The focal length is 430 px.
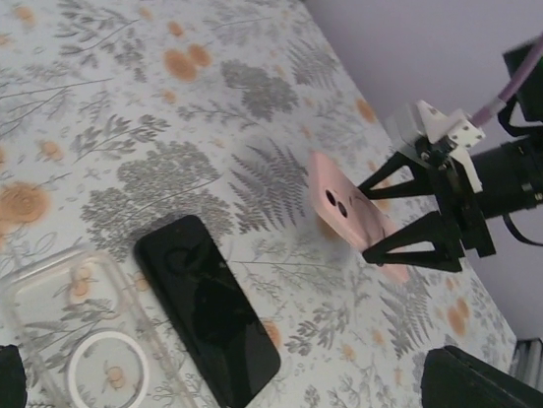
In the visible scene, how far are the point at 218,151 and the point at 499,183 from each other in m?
0.244

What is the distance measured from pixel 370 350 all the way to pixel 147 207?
27.5 cm

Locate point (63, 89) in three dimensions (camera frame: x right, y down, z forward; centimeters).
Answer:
(-16.9, -9.3, 32.8)

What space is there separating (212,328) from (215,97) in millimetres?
256

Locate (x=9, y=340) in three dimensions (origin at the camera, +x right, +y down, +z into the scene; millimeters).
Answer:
(-151, 78, 225)

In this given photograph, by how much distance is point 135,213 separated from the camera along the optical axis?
0.324 meters

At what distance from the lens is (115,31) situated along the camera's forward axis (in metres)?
0.400

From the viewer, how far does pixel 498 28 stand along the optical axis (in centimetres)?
66.8

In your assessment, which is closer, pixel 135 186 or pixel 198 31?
pixel 135 186

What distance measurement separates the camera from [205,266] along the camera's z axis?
1.103 feet

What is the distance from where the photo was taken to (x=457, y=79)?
712 mm

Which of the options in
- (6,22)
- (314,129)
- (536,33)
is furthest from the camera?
(536,33)

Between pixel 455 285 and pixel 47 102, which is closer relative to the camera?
pixel 47 102

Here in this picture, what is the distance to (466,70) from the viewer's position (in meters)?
0.703

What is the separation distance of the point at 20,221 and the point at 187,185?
0.149 metres

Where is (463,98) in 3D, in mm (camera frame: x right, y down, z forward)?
(299, -166, 716)

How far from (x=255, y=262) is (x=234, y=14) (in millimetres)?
357

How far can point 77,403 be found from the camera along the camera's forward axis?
0.235 m

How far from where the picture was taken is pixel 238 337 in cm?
33.0

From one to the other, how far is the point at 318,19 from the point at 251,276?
1.918ft

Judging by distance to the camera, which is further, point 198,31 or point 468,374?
point 198,31

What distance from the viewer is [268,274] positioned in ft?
1.303

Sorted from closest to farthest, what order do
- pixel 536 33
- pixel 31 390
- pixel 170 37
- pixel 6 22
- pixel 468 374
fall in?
pixel 468 374 < pixel 31 390 < pixel 6 22 < pixel 170 37 < pixel 536 33
